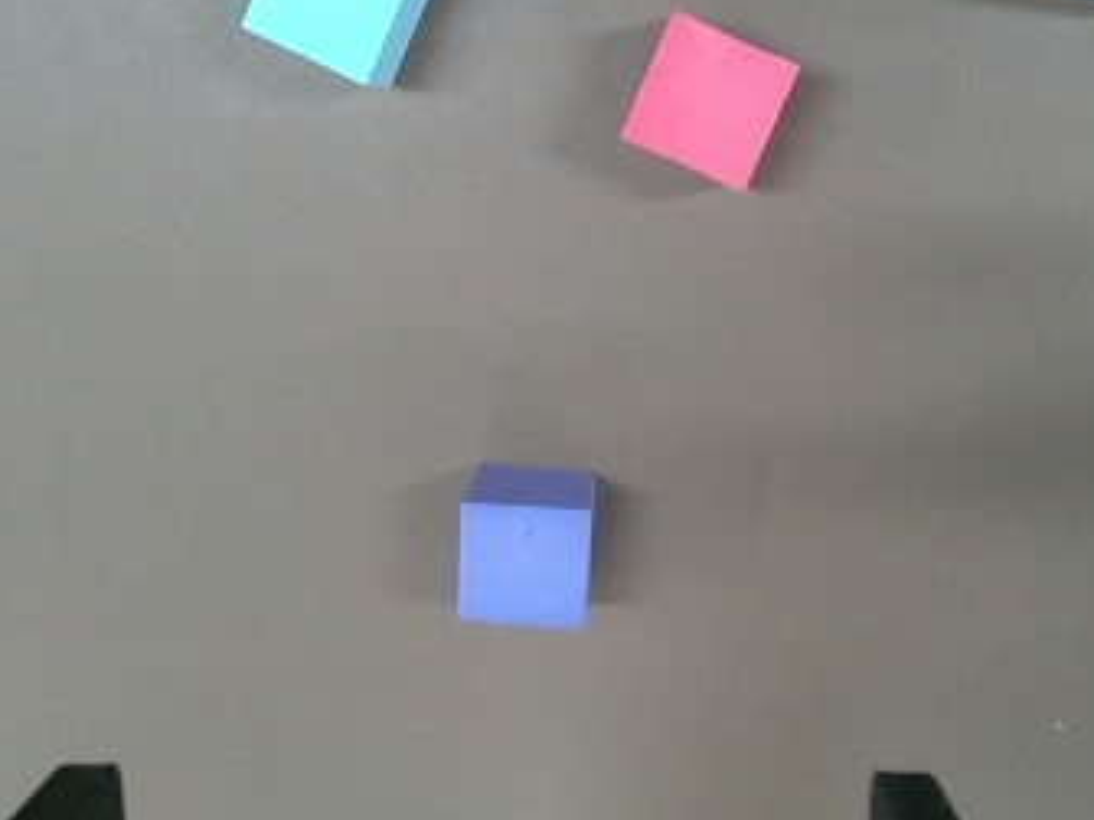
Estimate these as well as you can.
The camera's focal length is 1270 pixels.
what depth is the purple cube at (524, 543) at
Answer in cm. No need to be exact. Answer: 59 centimeters
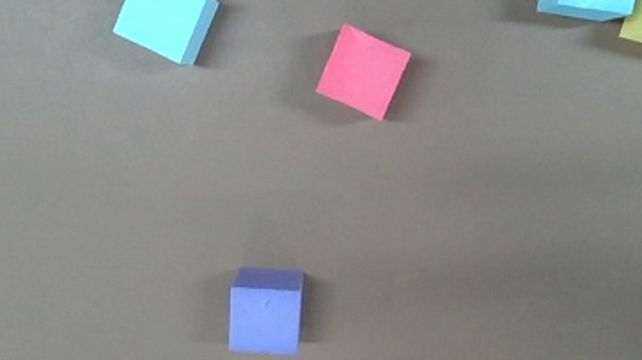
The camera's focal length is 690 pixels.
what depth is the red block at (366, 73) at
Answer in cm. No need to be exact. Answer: 55 centimeters
